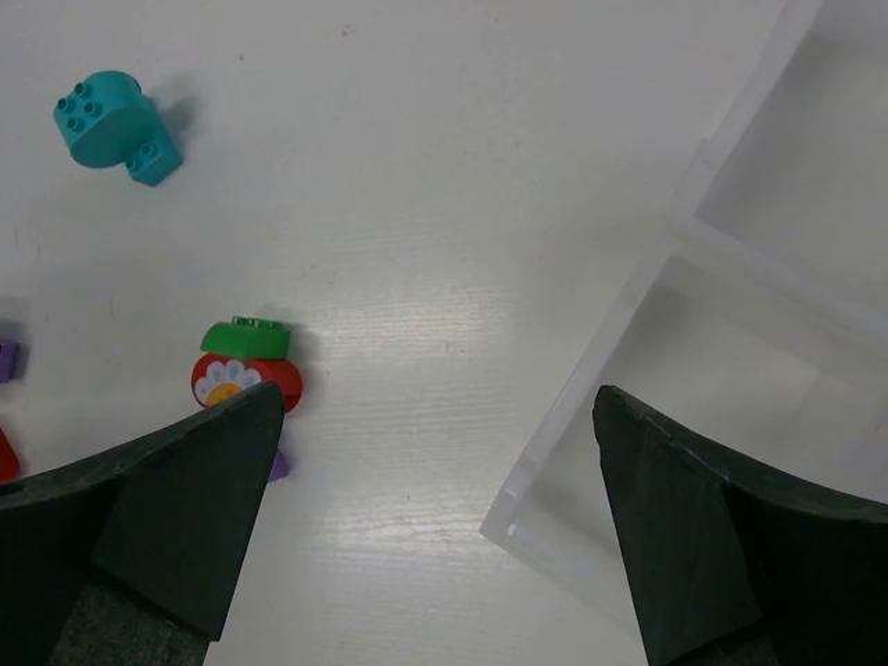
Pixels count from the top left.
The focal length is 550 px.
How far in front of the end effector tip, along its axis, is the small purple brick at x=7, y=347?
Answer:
about 171 mm
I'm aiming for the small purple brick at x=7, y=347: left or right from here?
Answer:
left
